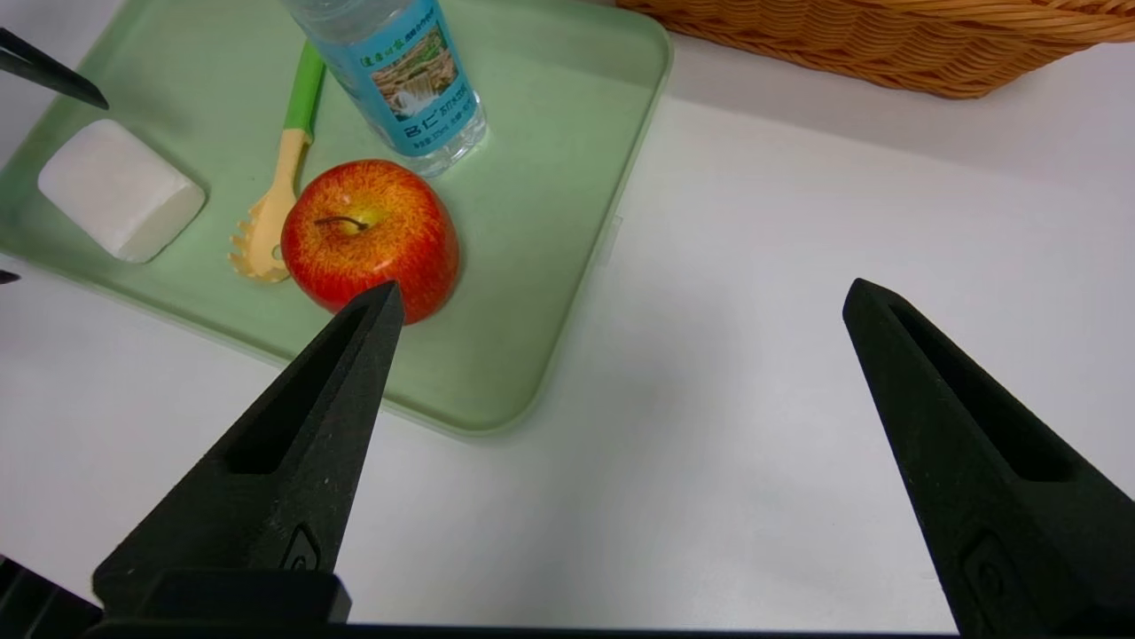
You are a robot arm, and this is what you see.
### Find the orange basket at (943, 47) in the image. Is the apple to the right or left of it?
left

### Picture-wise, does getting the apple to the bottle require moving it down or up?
up

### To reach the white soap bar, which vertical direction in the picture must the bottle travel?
down

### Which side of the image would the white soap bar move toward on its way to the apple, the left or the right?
right

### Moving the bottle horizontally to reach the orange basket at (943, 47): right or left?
right

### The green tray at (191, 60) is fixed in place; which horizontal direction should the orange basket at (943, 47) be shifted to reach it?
left

